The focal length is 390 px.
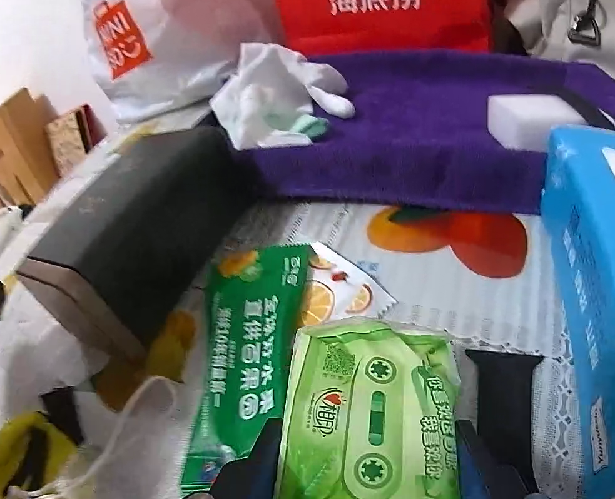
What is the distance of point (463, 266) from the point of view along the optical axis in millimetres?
172

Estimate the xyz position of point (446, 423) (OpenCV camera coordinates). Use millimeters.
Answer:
(38, 48, 94)

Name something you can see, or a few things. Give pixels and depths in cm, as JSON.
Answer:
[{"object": "green tissue pack", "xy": [371, 437], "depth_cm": 9.2}, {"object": "fruit-printed bed cover", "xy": [424, 293], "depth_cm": 16.6}, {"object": "green sachet", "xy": [243, 368], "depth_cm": 14.8}]

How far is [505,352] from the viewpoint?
135 mm

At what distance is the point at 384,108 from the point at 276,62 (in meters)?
0.102

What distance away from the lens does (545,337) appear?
13.5 cm

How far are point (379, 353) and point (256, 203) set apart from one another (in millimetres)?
157

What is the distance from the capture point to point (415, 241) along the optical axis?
0.190 m

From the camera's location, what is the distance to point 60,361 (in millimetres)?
195

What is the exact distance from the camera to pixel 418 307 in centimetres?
16.1

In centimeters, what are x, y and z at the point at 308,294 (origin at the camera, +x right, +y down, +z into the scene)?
(0.1, 2.0, 17.7)

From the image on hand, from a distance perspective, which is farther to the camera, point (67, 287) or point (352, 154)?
point (352, 154)

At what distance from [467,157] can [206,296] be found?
14.9 centimetres

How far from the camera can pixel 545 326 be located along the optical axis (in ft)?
0.454

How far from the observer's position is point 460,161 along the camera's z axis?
0.600 feet

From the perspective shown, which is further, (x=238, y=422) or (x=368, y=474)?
(x=238, y=422)

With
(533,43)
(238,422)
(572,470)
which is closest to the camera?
(572,470)

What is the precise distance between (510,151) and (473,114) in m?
0.123
